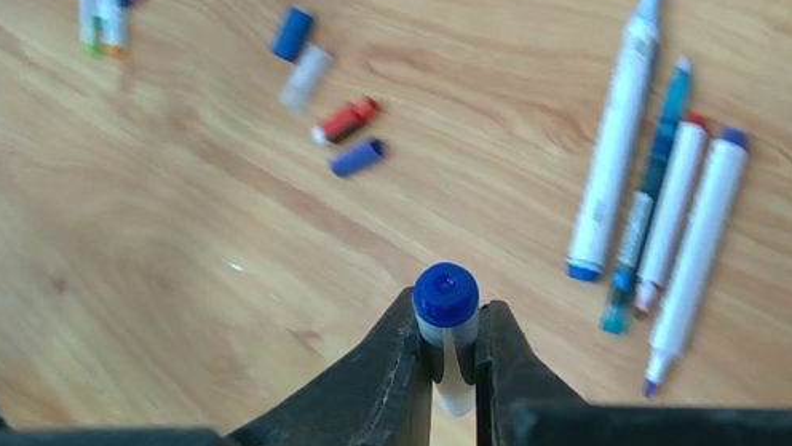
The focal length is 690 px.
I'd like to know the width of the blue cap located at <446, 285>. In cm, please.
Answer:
1.0
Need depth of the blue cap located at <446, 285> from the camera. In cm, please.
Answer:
11.0
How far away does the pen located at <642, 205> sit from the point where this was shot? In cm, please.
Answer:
28.5
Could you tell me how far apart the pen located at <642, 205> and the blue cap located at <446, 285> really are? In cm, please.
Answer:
19.0
